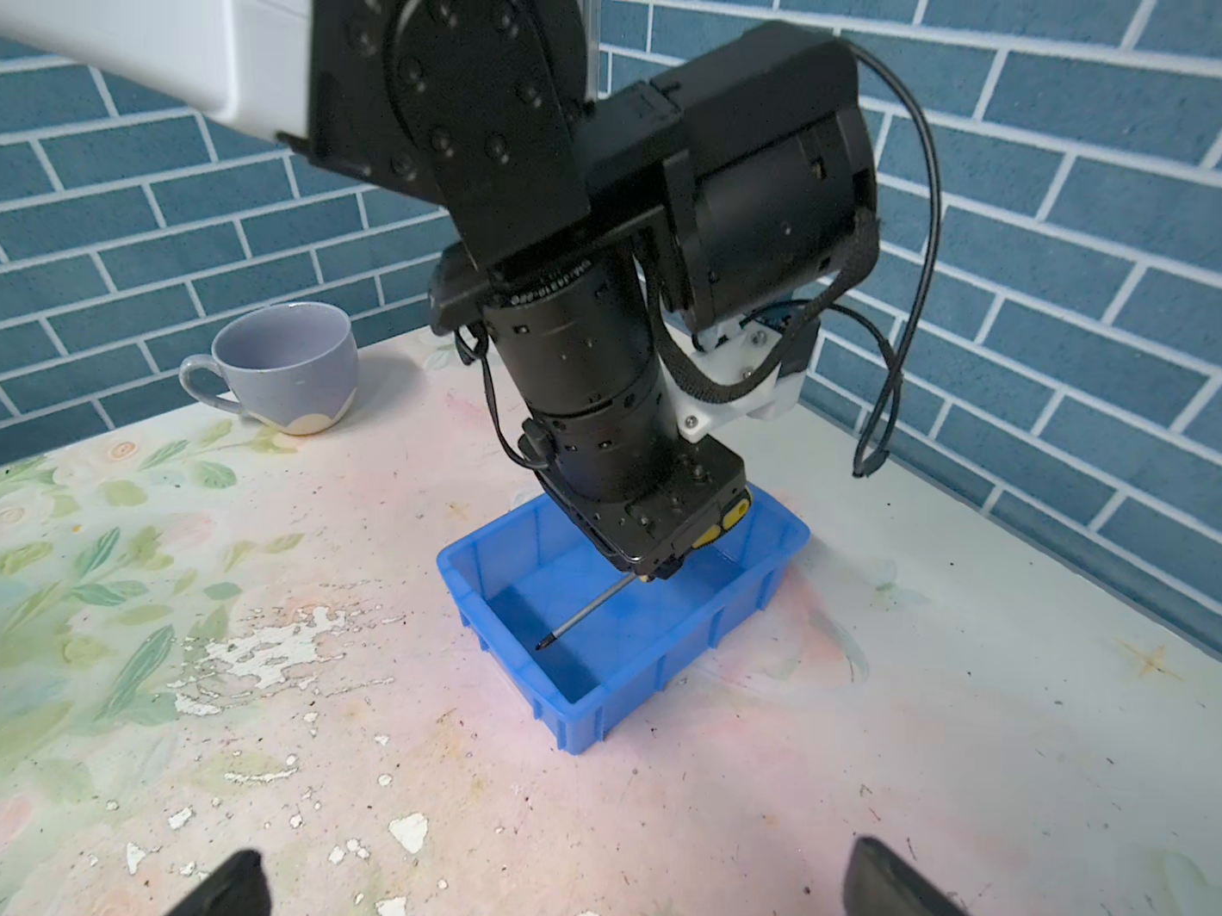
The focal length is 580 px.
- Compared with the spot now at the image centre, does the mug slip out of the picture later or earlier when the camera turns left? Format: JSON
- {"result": "later"}
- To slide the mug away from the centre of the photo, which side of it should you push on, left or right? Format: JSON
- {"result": "right"}
